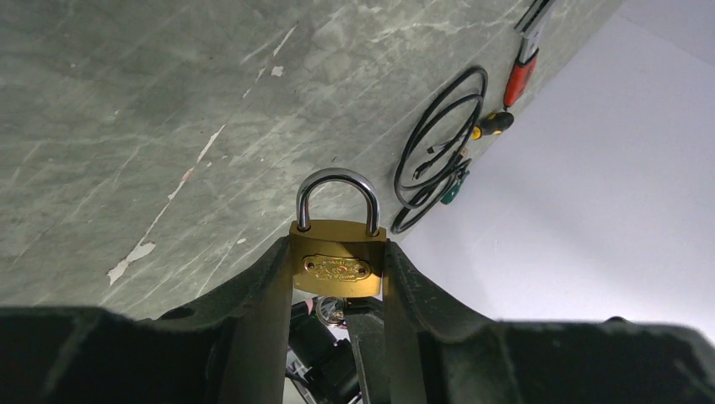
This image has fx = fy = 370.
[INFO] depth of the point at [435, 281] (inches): 30.6
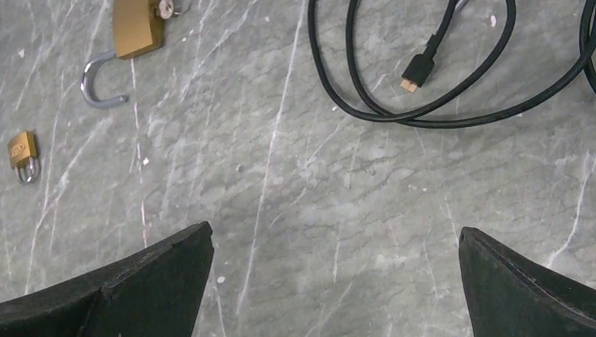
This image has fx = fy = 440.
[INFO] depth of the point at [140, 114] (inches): 17.6
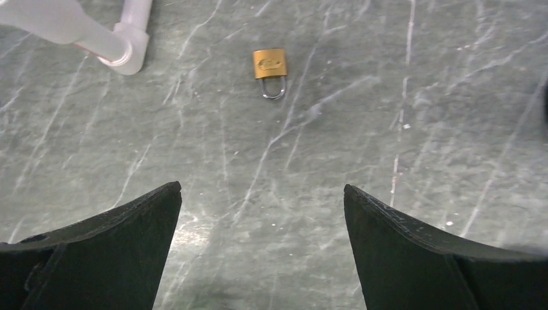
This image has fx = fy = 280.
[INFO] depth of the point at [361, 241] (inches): 4.7
